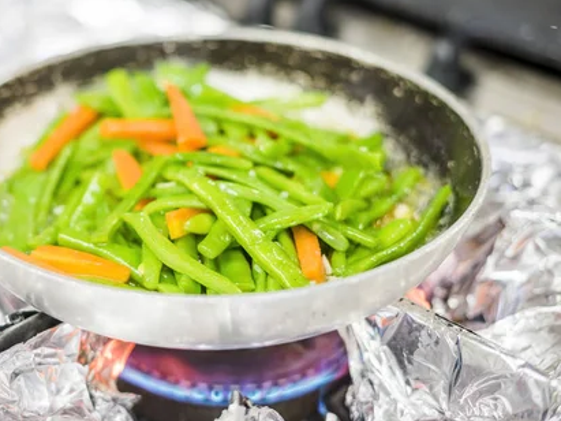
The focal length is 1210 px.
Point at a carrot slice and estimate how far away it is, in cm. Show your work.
Location: (81, 263)
Endpoints: (32, 252), (128, 275)
Size in the image = √((128 − 32)² + (275 − 252)²) = 99 px
Real size ≈ 4.1 cm
Depth = focal length × real size ÷ size in the image = 1210 × 4.1 ÷ 99 = 50.1 cm
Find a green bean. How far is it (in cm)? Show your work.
Location: (299, 137)
Endpoints: (194, 105), (381, 164)
Size in the image = √((381 − 194)² + (164 − 105)²) = 196 px
Real size ≈ 8.9 cm
Depth = focal length × real size ÷ size in the image = 1210 × 8.9 ÷ 196 = 54.9 cm
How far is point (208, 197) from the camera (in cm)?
50.8
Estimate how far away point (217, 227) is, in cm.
50.6
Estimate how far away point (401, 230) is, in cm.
50.8
